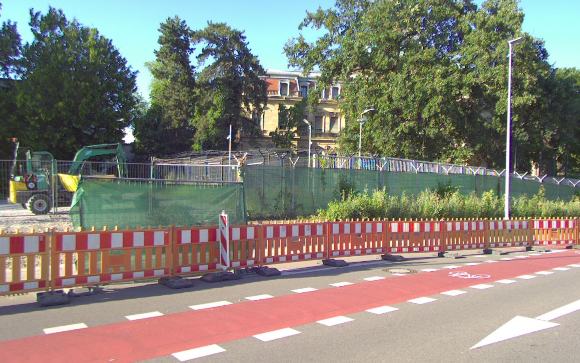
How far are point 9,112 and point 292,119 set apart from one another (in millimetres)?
36858

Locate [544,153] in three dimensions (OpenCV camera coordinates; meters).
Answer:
(23.97, -2.45, 41.51)

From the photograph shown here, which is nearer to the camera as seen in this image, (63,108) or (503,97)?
(63,108)

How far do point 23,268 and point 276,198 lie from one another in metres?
9.53

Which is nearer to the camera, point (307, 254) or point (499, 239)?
point (307, 254)

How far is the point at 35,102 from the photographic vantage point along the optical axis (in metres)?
24.7

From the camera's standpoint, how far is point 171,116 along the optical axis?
47035 millimetres

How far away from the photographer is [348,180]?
1815 cm

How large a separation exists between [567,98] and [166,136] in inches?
1522

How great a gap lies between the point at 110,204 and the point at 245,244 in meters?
5.79

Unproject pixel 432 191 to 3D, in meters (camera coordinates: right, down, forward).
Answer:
(7.15, 0.52, 21.58)

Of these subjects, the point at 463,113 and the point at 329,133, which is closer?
the point at 463,113

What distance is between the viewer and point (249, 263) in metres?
8.93

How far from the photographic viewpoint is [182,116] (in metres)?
47.6

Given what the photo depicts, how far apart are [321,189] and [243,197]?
12.2ft

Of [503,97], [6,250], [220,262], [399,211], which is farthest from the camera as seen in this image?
[503,97]

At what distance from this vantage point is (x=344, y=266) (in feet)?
32.6

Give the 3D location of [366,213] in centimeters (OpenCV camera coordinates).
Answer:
(285, 118, 1584)

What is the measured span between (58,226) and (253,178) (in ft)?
22.3

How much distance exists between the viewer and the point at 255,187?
15.4 meters

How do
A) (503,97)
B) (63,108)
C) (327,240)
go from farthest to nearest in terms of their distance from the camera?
(503,97) → (63,108) → (327,240)

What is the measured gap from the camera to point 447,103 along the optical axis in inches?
1253

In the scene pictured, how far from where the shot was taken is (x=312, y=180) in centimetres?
1706
